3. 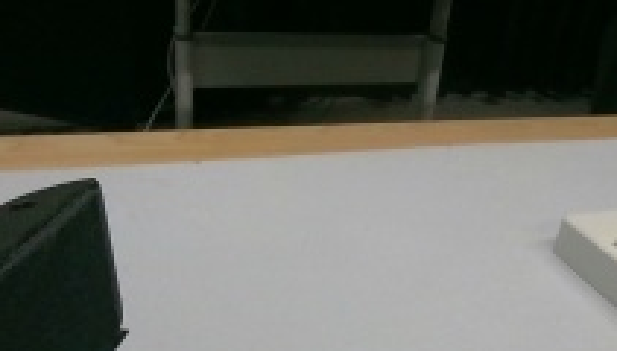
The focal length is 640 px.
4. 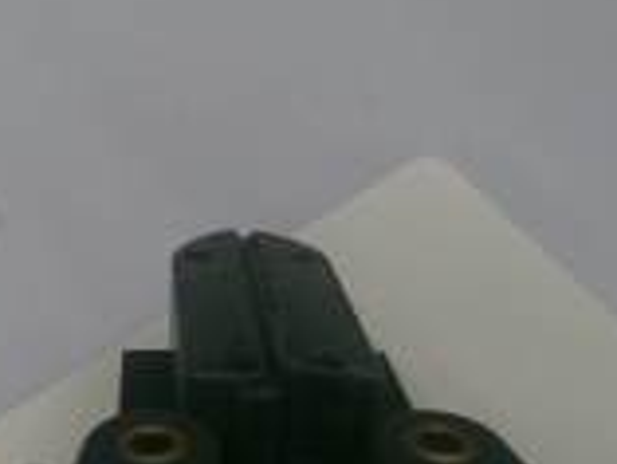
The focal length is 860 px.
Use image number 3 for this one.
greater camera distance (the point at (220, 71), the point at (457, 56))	The point at (457, 56).
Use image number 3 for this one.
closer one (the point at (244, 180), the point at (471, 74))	The point at (244, 180).
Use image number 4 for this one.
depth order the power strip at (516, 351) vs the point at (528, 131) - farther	The point at (528, 131).
